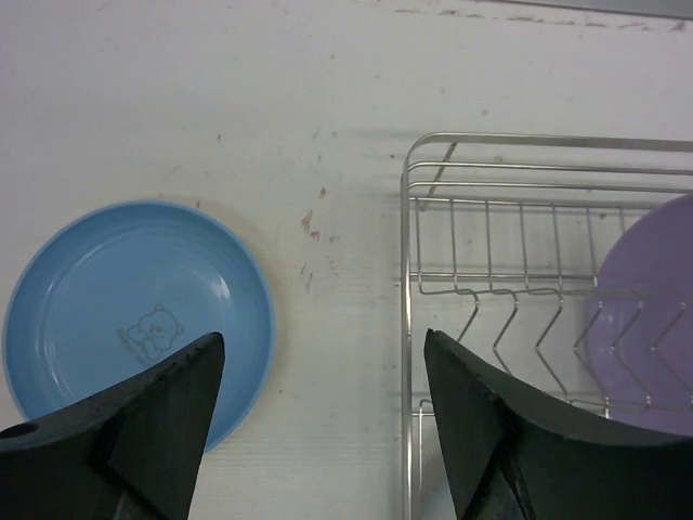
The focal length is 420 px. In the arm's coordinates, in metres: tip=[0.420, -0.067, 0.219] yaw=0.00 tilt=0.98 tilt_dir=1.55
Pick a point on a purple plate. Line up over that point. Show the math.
Purple plate: pixel (648, 329)
Spot straight below the gripper: (330, 326)
Offset right in the image ~ 0.244 m
Offset up in the image ~ -0.003 m
Image right, in the arm's axes = (cos(yaw), sin(yaw)) = (cos(0.00), sin(0.00)) = (1.000, 0.000)
Image up, in the arm's axes = (-sin(yaw), cos(yaw)) = (0.000, 1.000)
Move = offset right * image right + offset up * image up = 0.244 * (1.000, 0.000) + (-0.003) * (0.000, 1.000) = (0.244, -0.003) m
Goal = tip + move = (0.420, -0.067) + (0.244, -0.003) = (0.664, -0.070) m
Distance to move = sqrt(0.244**2 + (-0.003)**2) = 0.244 m
Lined up to begin with (within 0.02 m)? 0.244 >= 0.02, so no
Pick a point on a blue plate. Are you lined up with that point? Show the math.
Blue plate: pixel (141, 276)
Spot straight below the gripper: (330, 326)
Offset right in the image ~ -0.152 m
Offset up in the image ~ 0.039 m
Image right, in the arm's axes = (cos(yaw), sin(yaw)) = (cos(0.00), sin(0.00)) = (1.000, 0.000)
Image up, in the arm's axes = (-sin(yaw), cos(yaw)) = (0.000, 1.000)
Move = offset right * image right + offset up * image up = -0.152 * (1.000, 0.000) + 0.039 * (0.000, 1.000) = (-0.152, 0.039) m
Goal = tip + move = (0.420, -0.067) + (-0.152, 0.039) = (0.268, -0.028) m
Distance to move = sqrt((-0.152)**2 + 0.039**2) = 0.157 m
Lined up (within 0.02 m)? 0.157 >= 0.02, so no
